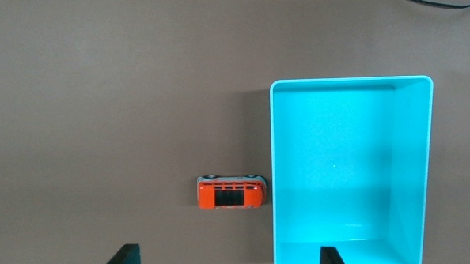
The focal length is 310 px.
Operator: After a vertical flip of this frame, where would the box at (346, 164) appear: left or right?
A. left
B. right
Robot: B
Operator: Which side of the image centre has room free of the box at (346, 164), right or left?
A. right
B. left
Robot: B
